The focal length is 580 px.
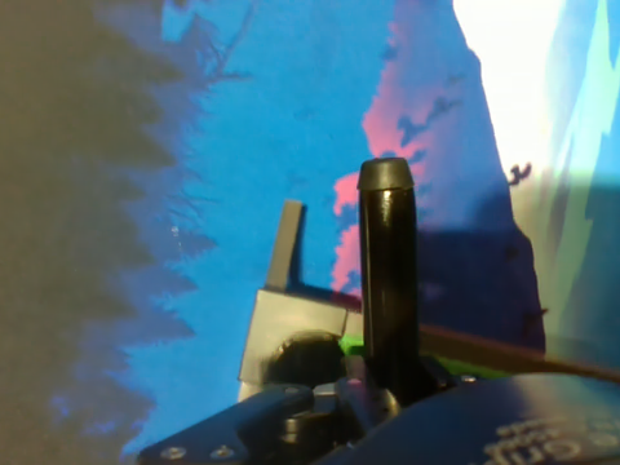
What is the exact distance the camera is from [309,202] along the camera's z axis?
12.40 inches

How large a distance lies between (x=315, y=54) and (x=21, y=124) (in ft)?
0.528

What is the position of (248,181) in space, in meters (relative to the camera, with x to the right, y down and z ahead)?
(-0.033, -0.027, 0.313)

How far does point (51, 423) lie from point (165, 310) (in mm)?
82

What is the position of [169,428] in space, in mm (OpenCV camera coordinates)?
(-73, 102, 304)

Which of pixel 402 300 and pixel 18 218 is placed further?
pixel 18 218

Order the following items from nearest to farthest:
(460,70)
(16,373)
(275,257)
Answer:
(275,257)
(16,373)
(460,70)

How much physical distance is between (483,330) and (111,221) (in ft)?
0.680

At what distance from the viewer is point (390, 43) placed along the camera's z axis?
1.055 ft

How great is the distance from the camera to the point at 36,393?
11.81 inches

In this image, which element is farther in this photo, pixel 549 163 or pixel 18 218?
pixel 549 163

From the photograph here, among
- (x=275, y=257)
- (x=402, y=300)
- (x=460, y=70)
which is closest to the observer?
(x=402, y=300)

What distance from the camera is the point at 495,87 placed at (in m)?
0.325

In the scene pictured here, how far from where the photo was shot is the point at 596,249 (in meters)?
0.325

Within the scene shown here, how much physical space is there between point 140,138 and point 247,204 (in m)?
0.067

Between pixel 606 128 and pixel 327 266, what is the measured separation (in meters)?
0.172

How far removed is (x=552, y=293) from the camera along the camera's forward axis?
32.2 centimetres

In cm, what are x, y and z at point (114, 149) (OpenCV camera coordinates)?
(-10.4, -4.4, 30.9)

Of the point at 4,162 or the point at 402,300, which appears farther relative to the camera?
the point at 4,162

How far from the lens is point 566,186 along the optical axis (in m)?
0.325

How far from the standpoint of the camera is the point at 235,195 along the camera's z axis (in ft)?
1.024

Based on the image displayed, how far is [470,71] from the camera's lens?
32.4cm

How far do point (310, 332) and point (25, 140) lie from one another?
187mm
